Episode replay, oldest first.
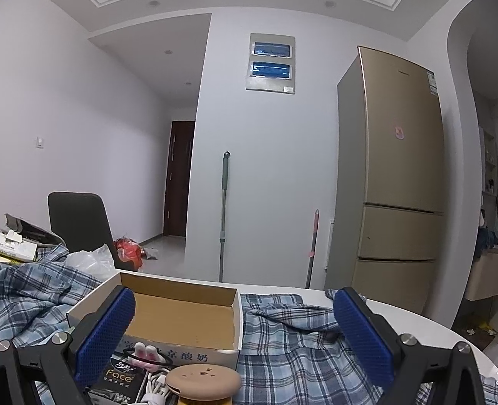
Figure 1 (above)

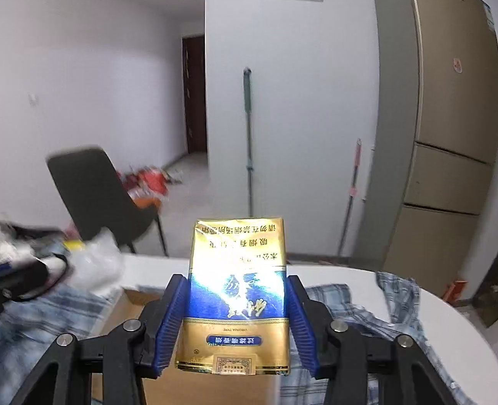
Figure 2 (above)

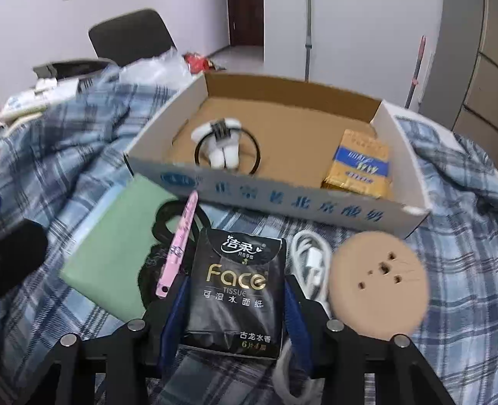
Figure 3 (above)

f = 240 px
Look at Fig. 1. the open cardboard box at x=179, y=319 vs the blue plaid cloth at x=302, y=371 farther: the open cardboard box
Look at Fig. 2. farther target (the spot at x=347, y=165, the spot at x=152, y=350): the spot at x=347, y=165
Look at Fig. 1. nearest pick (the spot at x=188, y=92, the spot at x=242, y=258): the spot at x=242, y=258
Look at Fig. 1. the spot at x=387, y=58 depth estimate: 0.9 m
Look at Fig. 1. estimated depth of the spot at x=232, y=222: 1.5 m
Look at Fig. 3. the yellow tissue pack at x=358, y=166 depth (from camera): 0.2 m
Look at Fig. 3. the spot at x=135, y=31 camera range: 0.6 m
